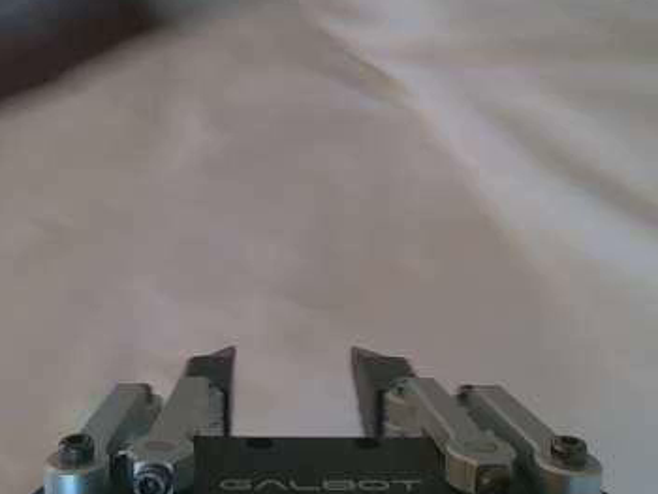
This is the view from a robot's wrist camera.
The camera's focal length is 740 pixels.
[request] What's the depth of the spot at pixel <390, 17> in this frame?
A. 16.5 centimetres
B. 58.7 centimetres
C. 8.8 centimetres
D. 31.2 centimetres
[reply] B
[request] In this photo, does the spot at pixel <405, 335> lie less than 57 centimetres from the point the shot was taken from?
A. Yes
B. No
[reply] A
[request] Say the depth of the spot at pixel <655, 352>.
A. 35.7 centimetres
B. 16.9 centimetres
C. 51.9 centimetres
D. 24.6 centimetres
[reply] D
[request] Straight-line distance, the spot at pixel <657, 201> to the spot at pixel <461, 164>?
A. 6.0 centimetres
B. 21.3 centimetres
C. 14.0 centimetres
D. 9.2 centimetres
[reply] C
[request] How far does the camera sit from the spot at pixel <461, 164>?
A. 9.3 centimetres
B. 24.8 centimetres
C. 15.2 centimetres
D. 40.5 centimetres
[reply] D
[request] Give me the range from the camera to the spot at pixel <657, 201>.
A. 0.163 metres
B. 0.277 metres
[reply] B
